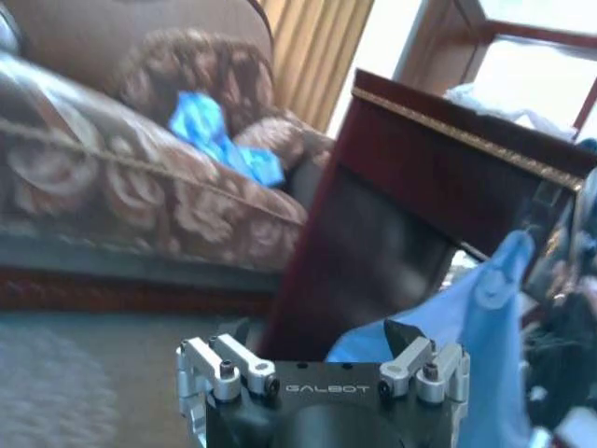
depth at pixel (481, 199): 53 cm
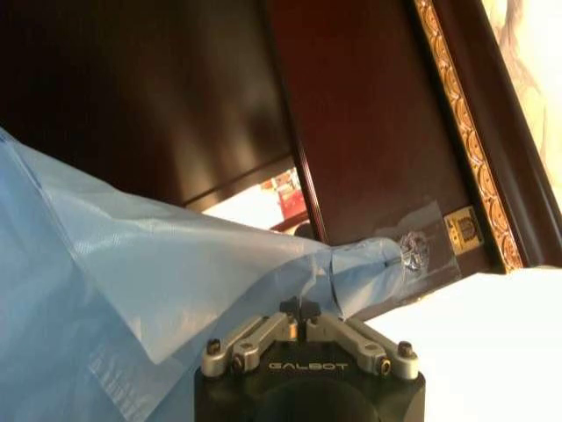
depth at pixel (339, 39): 28 cm
